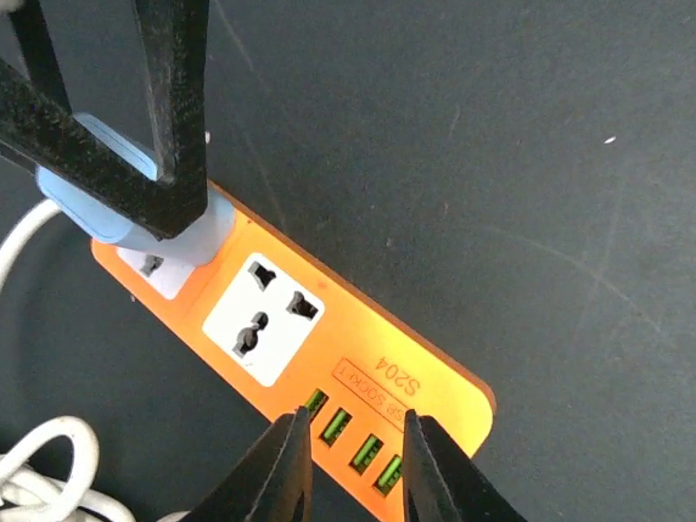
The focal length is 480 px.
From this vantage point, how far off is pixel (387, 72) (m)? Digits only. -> 0.193
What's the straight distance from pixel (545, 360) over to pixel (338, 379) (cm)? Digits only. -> 7.1
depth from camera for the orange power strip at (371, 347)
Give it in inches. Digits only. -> 5.7
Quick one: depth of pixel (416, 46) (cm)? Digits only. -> 19.1
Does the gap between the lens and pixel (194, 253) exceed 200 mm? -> no
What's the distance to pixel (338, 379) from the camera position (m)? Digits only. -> 0.147
